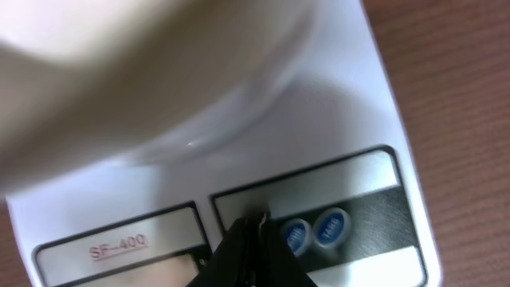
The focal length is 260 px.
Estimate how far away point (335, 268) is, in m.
0.095
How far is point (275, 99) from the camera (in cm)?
9.2
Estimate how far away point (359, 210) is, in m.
0.092
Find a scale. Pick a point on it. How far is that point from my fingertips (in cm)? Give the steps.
Where the fingertips would meet: pixel (254, 235), depth ≈ 9.5 cm
Scale: pixel (121, 224), depth ≈ 9.7 cm
Ahead = object depth - fingertip depth = 9.7 - 9.5 = 0.2 cm
Right of the fingertips ≈ -5.0 cm
Down from the fingertips ≈ -0.3 cm
Straight-line distance = sqrt(ahead^2 + right^2 + down^2) = sqrt(0.2^2 + (-5.0)^2 + (-0.3)^2) = 5.0 cm
